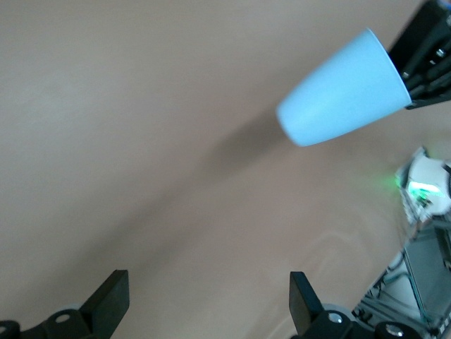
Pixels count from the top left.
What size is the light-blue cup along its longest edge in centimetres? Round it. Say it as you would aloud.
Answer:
fourteen centimetres
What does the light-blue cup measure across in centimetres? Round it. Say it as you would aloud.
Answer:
nine centimetres
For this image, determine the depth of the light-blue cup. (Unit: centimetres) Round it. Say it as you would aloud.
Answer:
thirty-one centimetres
